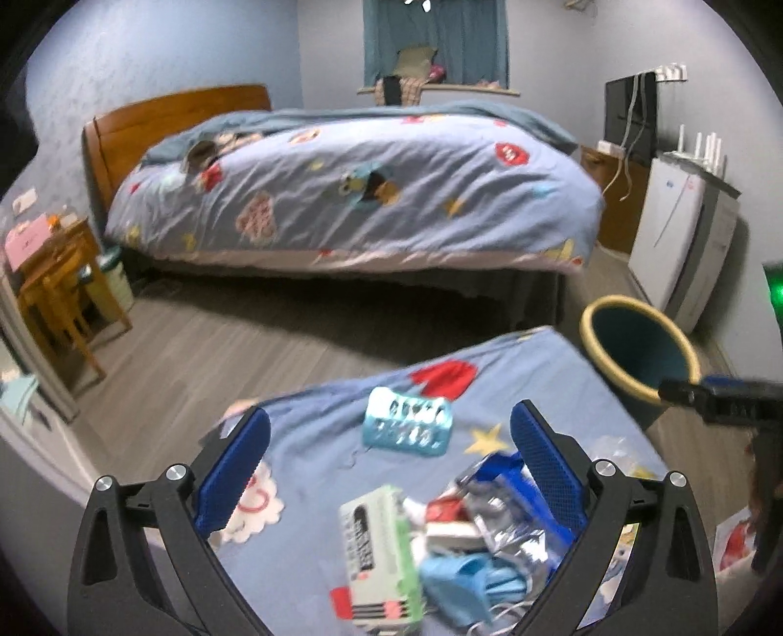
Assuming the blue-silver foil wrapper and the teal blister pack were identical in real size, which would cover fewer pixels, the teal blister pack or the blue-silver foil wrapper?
the teal blister pack
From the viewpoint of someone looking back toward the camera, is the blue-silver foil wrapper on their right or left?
left
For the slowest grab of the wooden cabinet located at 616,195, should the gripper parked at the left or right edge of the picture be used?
left
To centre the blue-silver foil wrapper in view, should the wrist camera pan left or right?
right
